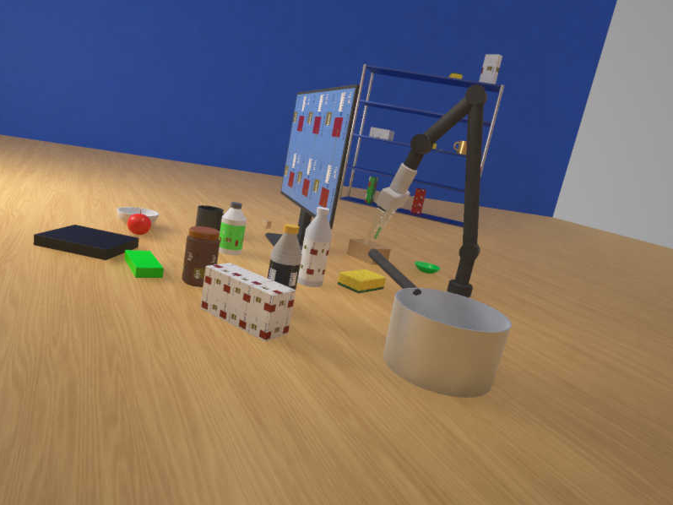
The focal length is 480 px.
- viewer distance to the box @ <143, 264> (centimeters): 101.6
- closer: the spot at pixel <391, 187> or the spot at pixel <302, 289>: spot at pixel <302, 289>
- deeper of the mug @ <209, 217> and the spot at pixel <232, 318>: mug @ <209, 217>
